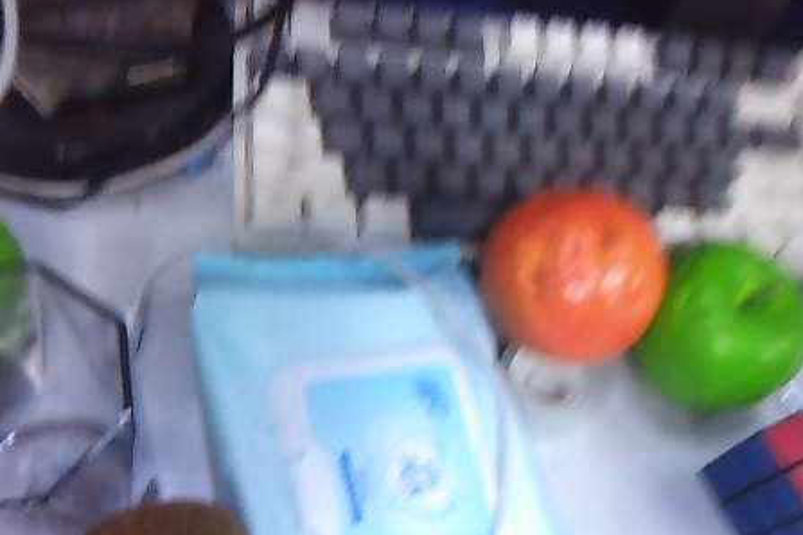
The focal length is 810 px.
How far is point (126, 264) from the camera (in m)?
0.366
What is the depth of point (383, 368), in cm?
32.5
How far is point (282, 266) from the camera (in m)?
0.343
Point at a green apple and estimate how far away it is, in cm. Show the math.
Position in the image: (726, 340)
Edges: (697, 408), (763, 255)
Size in the image = √((763 - 697)² + (408 - 255)²) = 167 px
True size ≈ 7.5 cm
Distance from the camera = focal length · true size / size in the image = 810 · 7.5 / 167 = 36.4 cm
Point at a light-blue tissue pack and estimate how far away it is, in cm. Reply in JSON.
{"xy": [351, 415], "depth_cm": 31.3}
